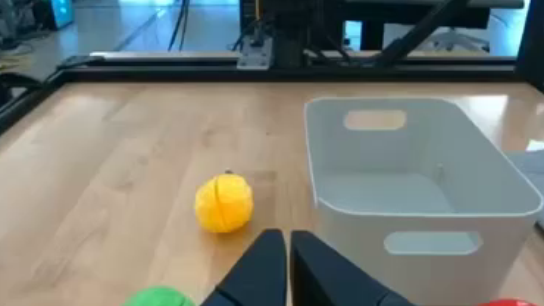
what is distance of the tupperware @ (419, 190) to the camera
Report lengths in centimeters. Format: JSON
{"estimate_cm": 45}
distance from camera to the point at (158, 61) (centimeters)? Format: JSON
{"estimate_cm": 81}
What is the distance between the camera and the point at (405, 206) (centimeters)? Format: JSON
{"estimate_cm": 43}
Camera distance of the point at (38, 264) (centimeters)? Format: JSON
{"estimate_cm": 36}
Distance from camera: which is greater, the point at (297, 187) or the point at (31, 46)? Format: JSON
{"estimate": "point at (31, 46)"}
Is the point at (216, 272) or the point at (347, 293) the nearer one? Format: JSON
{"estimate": "point at (347, 293)"}
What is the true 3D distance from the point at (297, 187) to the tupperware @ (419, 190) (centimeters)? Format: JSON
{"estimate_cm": 11}
